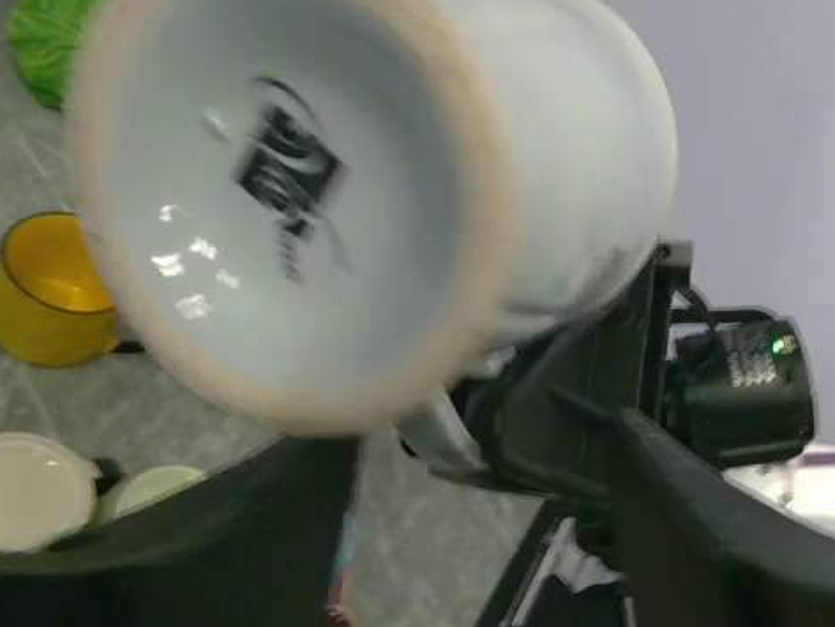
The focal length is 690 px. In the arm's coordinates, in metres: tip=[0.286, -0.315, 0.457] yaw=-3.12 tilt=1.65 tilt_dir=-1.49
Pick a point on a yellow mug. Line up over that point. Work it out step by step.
Yellow mug: at (50, 313)
Spot straight below the gripper: (456, 439)
Gap right in the image ≈ -0.124 m
Gap up in the image ≈ 0.248 m
Image right, in the arm's axes = (cos(yaw), sin(yaw)) = (cos(-3.12), sin(-3.12)) = (-1.000, -0.022)
Image up, in the arm's axes = (-sin(yaw), cos(yaw)) = (0.022, -1.000)
Move = gap right * image right + gap up * image up = -0.124 * (-1.000, -0.022) + 0.248 * (0.022, -1.000) = (0.129, -0.245) m
Target = tip + move = (0.286, -0.315) + (0.129, -0.245) = (0.415, -0.560) m
Distance to move = sqrt(0.129^2 + (-0.245)^2) = 0.277 m
Lined up before moving (within 0.02 m)? 0.277 >= 0.02, so no
